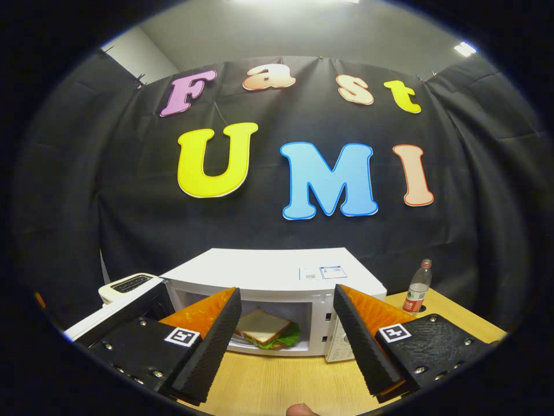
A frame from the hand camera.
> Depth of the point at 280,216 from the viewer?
Maybe 61 centimetres.
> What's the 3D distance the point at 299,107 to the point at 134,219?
approx 87 centimetres
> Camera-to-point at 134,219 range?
It's 62 centimetres away.
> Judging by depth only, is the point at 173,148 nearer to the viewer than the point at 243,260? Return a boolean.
false
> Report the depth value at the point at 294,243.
Estimated at 61 centimetres.
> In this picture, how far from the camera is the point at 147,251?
62 centimetres, roughly.
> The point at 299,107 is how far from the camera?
It's 64 centimetres away.
